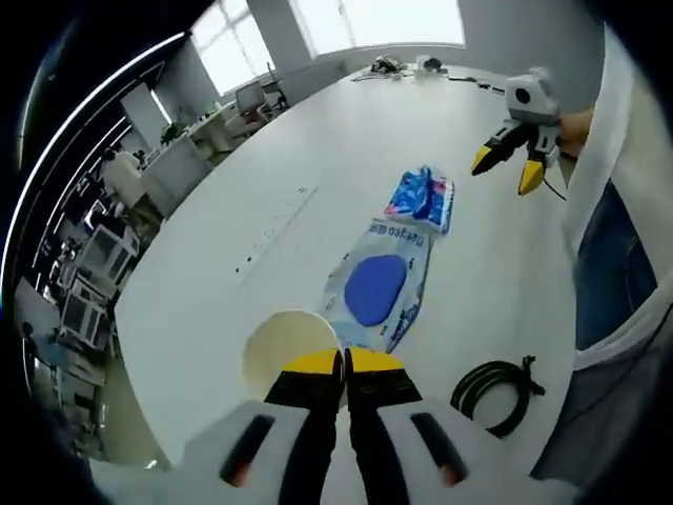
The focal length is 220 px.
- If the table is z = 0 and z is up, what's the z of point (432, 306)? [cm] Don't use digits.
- zero centimetres
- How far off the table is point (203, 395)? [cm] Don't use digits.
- zero centimetres
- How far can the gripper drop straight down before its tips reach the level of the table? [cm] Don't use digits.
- sixteen centimetres
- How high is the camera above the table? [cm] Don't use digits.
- twenty-nine centimetres
